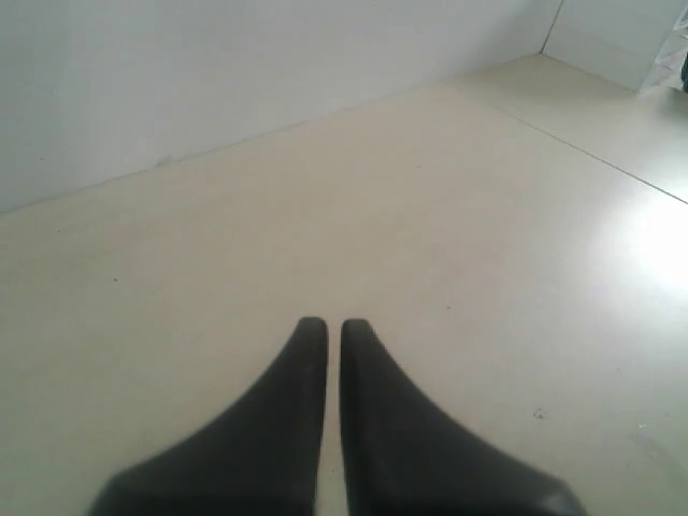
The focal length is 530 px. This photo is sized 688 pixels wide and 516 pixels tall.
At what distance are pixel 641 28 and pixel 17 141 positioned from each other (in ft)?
3.88

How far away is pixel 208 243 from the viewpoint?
1.766 ft

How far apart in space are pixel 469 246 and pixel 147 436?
15.35 inches

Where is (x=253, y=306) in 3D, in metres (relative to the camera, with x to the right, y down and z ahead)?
(-0.081, 0.066, 0.481)

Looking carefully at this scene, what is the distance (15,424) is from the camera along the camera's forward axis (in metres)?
0.36

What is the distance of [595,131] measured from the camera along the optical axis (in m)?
0.94

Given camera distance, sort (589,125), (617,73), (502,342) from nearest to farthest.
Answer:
(502,342), (589,125), (617,73)

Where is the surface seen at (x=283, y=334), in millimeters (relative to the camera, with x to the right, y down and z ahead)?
(-51, 88, 461)

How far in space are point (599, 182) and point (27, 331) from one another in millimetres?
749

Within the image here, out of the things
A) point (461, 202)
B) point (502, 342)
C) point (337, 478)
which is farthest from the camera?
point (461, 202)

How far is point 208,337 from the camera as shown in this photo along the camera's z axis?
0.45 metres

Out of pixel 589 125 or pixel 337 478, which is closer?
pixel 337 478

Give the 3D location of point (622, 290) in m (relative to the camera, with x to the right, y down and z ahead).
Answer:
(0.313, 0.063, 0.595)

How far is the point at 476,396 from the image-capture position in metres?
0.45

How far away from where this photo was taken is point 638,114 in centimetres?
105.1

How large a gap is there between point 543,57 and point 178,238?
1.04 m

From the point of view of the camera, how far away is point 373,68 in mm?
822

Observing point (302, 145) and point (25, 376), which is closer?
point (25, 376)

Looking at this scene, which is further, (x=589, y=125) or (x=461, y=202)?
(x=589, y=125)

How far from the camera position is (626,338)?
533 millimetres

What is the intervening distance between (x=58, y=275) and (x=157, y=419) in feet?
0.58

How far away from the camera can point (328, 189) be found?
2.146 ft

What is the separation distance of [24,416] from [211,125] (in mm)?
377
